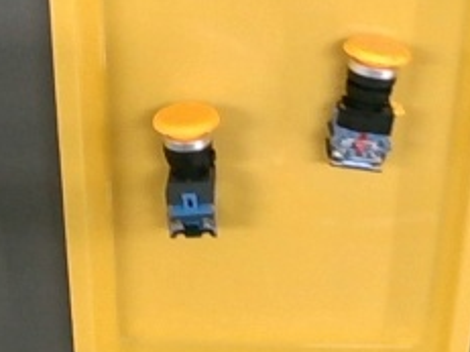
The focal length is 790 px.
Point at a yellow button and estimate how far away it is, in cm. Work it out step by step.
Pixel: (184, 121)
Endpoints: (153, 122), (218, 122)
Apparent size = 218 - 153 = 65 px
Actual size ≈ 3.8 cm
Depth = focal length * actual size / apparent size = 790 * 3.8 / 65 = 46.2 cm
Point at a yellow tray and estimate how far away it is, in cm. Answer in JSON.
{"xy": [334, 287], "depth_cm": 54.3}
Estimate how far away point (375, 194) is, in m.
0.52
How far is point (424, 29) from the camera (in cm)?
47.7
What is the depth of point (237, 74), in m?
0.49
